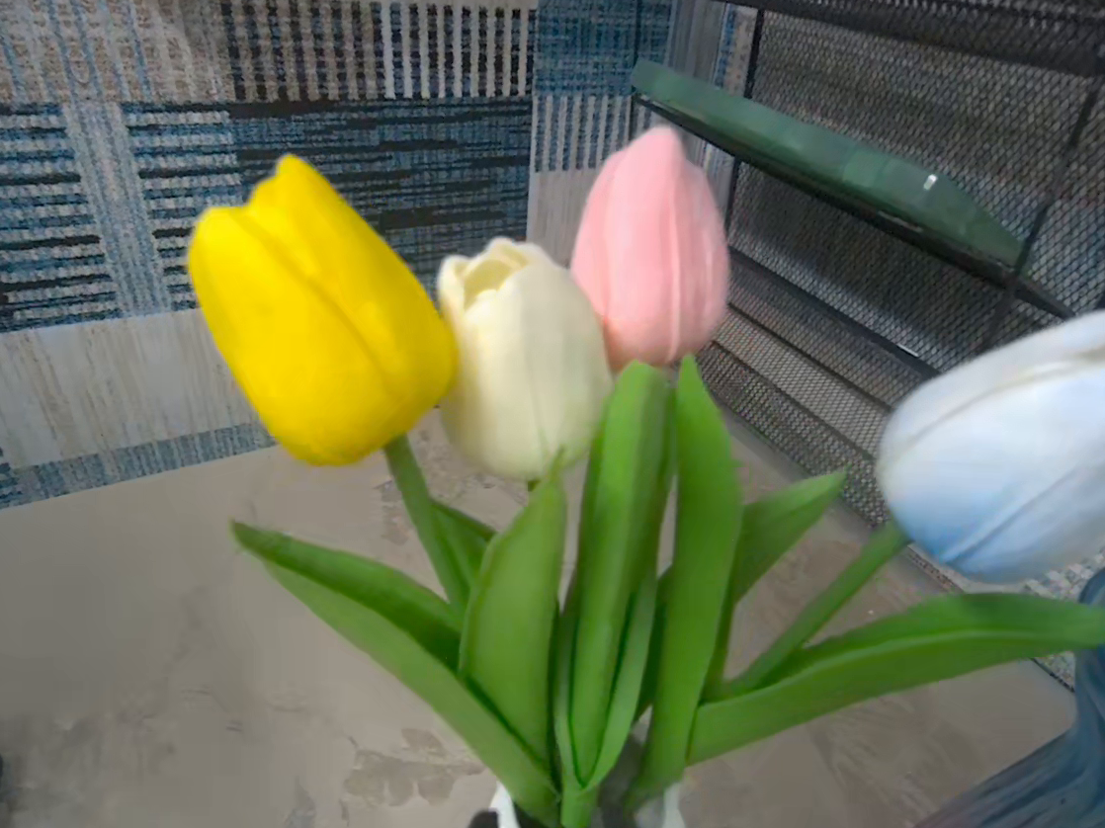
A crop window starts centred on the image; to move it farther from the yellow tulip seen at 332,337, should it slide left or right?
right
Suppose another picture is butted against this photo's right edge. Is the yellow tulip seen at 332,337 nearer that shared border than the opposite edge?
no
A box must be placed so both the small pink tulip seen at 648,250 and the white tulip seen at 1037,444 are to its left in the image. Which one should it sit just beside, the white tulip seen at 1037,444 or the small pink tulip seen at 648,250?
the white tulip
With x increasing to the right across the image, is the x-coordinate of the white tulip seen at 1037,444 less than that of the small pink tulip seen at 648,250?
no
